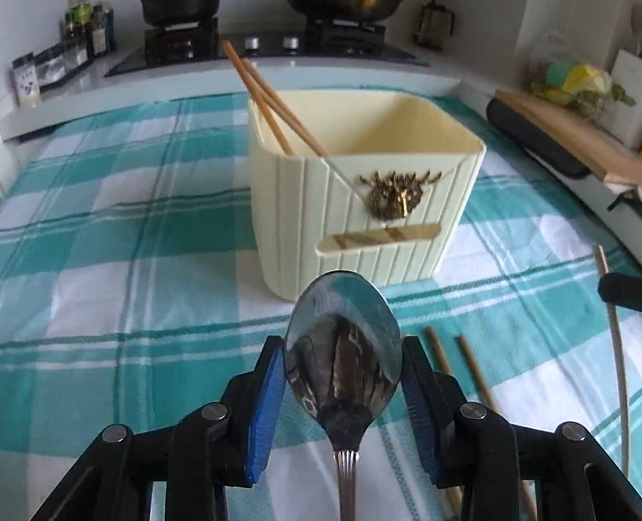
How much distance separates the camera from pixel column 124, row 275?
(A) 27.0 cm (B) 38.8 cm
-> A
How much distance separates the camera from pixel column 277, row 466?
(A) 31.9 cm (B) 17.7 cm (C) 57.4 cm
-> B
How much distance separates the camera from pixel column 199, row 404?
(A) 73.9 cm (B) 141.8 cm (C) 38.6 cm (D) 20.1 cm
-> D
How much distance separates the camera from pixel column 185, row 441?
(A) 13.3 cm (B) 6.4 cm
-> B
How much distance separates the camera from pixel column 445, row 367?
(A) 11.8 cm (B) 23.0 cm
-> B
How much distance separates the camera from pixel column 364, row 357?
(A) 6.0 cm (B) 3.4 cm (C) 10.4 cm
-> C
